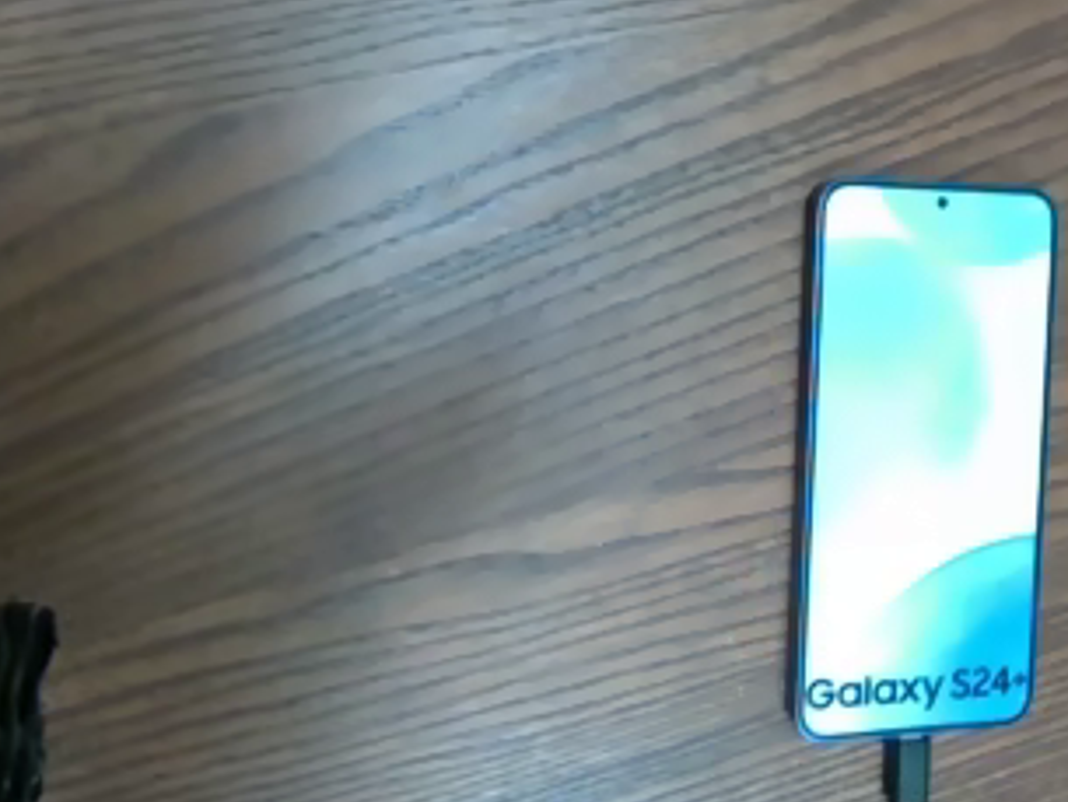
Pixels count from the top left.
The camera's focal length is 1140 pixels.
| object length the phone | 15.6 centimeters |
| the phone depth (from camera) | 32.1 centimeters |
